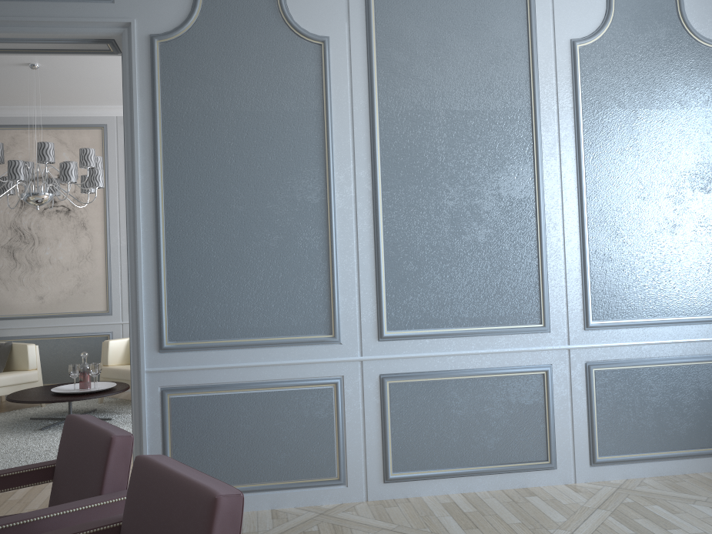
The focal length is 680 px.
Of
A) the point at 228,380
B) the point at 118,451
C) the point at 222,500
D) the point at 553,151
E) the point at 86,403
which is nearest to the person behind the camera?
the point at 222,500

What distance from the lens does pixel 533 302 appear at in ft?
10.9

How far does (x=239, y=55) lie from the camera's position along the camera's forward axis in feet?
10.3

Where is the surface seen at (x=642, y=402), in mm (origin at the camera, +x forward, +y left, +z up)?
(3416, -1417, -668)

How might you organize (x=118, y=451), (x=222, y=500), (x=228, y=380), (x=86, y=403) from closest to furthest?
(x=222, y=500) < (x=118, y=451) < (x=228, y=380) < (x=86, y=403)

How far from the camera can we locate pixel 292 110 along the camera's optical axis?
3167 millimetres

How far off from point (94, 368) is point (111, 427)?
3.32 meters

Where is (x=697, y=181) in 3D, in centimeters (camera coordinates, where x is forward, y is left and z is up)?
(348, -173, 43)

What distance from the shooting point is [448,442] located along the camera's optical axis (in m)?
3.26

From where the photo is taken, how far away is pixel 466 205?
3.29 meters

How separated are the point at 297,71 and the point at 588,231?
1615 mm

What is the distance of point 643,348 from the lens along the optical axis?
3.42 metres

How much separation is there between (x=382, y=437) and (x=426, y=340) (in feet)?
1.62

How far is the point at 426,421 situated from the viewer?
3247mm

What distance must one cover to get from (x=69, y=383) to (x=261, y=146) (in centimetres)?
346

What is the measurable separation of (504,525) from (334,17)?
7.82 feet

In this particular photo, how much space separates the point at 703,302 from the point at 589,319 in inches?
24.5

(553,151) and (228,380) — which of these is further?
(553,151)

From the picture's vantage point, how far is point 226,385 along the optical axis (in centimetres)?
311

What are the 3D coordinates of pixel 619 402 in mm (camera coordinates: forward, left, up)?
(3397, -1296, -669)

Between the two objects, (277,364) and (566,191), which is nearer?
(277,364)

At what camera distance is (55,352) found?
644cm

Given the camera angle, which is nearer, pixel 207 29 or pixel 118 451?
pixel 118 451
